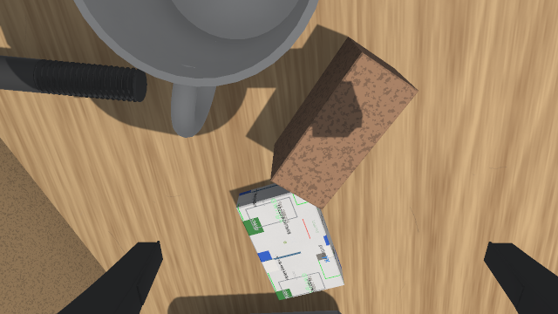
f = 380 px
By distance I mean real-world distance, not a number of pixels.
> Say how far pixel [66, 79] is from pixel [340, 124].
0.15 m
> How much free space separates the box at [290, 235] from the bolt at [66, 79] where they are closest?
0.09 m
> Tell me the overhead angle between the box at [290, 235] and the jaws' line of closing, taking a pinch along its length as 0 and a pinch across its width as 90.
72°
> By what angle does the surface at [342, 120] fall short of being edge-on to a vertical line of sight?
90°
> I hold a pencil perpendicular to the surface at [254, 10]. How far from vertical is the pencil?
0°
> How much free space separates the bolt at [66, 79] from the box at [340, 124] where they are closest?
0.08 m
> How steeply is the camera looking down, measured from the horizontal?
65°
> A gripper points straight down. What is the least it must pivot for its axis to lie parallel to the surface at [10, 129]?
90°
